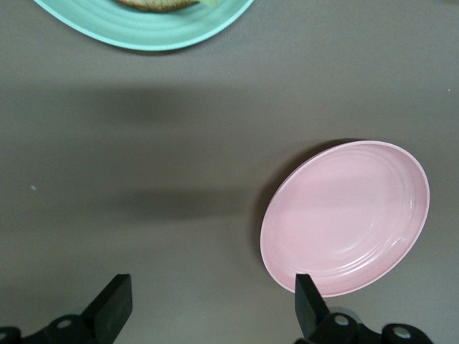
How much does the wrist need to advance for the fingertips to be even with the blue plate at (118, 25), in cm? 5.4 cm.
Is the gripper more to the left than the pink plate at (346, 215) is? Yes.
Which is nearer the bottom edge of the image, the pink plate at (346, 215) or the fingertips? The fingertips.
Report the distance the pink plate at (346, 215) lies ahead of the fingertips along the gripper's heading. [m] 0.159 m.
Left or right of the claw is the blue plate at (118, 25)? Left.
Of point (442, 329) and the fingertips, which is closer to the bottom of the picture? Point (442, 329).
